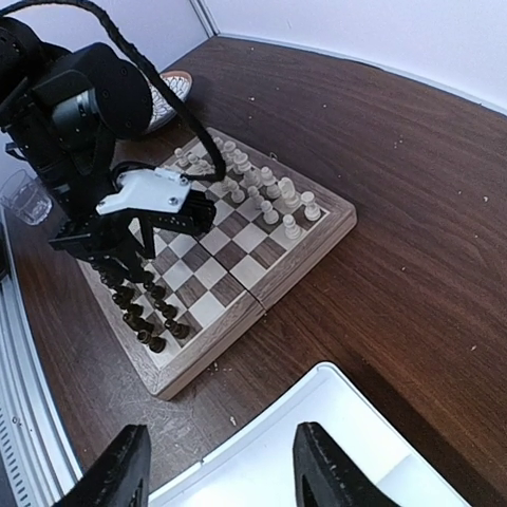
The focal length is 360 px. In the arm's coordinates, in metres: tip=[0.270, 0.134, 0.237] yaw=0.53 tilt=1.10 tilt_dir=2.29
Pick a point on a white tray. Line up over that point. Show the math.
White tray: at (249, 470)
Where the gripper would land: (319, 463)
Error right in the picture ~ -0.062 m
Error up in the picture ~ 0.001 m
Picture right, in the arm's axes = (cos(yaw), sin(yaw)) = (cos(0.53), sin(0.53)) = (0.863, 0.506)
Picture up, in the arm's axes = (-sin(yaw), cos(yaw)) = (-0.506, 0.863)
Move = error right * picture right + error up * picture up = -0.062 * (0.863, 0.506) + 0.001 * (-0.506, 0.863) = (-0.054, -0.031) m
New position = tip + move = (0.270, 0.134) + (-0.054, -0.031) = (0.216, 0.103) m
Distance to move = sqrt((-0.054)**2 + (-0.031)**2) = 0.062 m
Lined up before moving (within 0.02 m)? 0.062 >= 0.02, so no
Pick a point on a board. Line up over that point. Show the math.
Board: at (226, 275)
Where the gripper would land: (319, 463)
Error right in the picture ~ -0.069 m
Error up in the picture ~ 0.195 m
Picture right, in the arm's axes = (cos(yaw), sin(yaw)) = (cos(0.53), sin(0.53)) = (0.863, 0.506)
Picture up, in the arm's axes = (-sin(yaw), cos(yaw)) = (-0.506, 0.863)
Move = error right * picture right + error up * picture up = -0.069 * (0.863, 0.506) + 0.195 * (-0.506, 0.863) = (-0.158, 0.133) m
New position = tip + move = (0.270, 0.134) + (-0.158, 0.133) = (0.112, 0.267) m
Distance to move = sqrt((-0.158)**2 + 0.133**2) = 0.207 m
Lined up before moving (within 0.02 m)? 0.207 >= 0.02, so no
